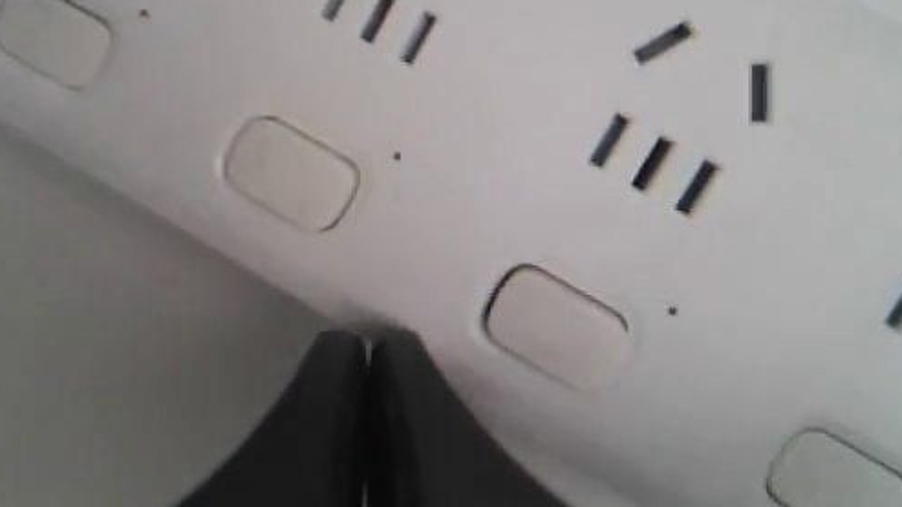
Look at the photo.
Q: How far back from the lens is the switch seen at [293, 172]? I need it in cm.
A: 12.7 centimeters
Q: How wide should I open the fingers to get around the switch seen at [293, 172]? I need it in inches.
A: 0.5 inches
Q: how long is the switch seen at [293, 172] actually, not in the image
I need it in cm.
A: 1.9 centimeters
